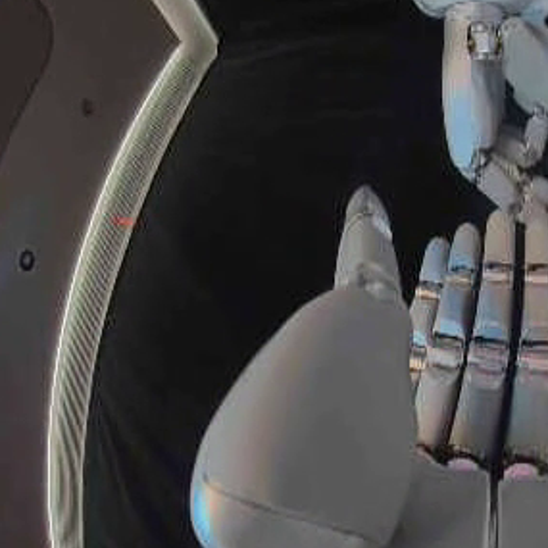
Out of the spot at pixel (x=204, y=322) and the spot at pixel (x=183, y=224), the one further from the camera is the spot at pixel (x=183, y=224).
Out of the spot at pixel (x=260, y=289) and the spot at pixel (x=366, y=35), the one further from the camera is the spot at pixel (x=366, y=35).
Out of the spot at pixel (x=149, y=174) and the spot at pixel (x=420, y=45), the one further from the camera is the spot at pixel (x=149, y=174).
